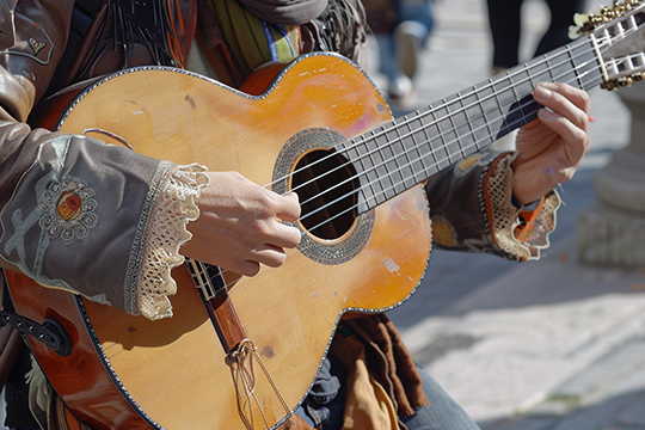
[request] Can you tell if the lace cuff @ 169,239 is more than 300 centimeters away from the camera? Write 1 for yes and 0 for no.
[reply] 0
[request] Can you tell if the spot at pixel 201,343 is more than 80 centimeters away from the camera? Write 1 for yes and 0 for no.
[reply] 1
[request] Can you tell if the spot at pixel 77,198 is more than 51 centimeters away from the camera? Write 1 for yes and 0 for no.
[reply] 1
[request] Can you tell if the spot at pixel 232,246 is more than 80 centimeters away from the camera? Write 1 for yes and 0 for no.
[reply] 1
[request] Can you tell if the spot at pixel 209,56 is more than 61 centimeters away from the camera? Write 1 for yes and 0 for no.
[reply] 1
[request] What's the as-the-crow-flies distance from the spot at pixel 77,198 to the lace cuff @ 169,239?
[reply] My estimate is 0.120 meters.
